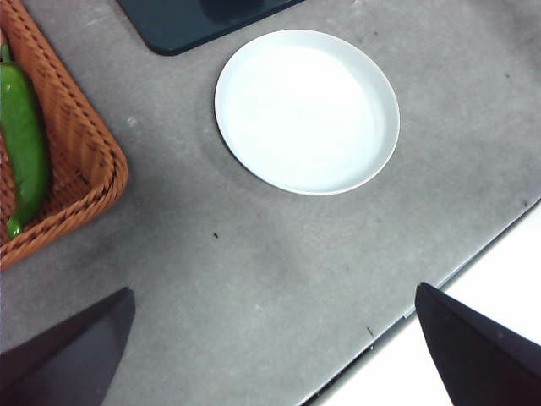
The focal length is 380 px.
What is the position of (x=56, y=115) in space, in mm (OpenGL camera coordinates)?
(-182, 73, -319)

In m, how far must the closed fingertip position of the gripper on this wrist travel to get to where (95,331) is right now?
0.05

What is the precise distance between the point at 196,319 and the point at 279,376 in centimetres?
8.2

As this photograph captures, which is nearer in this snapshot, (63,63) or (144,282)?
(144,282)

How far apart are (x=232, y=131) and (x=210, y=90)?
5.5 cm

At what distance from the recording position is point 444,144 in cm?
41.4

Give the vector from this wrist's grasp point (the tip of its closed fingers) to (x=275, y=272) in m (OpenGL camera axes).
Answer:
(-0.003, -0.032, -0.217)

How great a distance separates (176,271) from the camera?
0.33m

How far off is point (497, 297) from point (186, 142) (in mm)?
330

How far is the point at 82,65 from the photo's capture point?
37.8cm

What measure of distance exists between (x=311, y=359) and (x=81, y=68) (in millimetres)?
346

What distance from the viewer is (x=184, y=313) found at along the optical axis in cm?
31.8

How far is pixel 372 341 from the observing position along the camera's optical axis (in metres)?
0.33

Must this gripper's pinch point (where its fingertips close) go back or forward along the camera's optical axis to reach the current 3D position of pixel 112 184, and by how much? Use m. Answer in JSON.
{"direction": "forward", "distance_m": 0.157}

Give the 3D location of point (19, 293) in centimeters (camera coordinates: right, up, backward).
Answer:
(-20.3, -7.1, -30.3)

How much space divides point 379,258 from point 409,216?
55 mm

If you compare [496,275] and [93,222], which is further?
[496,275]

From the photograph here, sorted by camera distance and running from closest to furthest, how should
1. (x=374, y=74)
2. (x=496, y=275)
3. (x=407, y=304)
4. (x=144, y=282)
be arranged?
1. (x=144, y=282)
2. (x=407, y=304)
3. (x=496, y=275)
4. (x=374, y=74)

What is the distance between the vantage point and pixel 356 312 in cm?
34.0

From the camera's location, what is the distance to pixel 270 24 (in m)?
0.43

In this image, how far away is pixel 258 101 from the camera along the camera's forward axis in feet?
1.28

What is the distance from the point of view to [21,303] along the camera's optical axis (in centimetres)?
30.1

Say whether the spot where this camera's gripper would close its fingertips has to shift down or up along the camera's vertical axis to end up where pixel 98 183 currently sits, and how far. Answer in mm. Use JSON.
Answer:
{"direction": "up", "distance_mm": 46}

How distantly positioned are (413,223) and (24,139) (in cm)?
35.1

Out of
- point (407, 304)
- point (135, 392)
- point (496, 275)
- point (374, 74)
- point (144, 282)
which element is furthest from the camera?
point (374, 74)

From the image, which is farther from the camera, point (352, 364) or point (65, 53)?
point (65, 53)

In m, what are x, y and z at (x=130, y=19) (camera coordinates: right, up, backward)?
(-0.152, 0.191, -0.400)
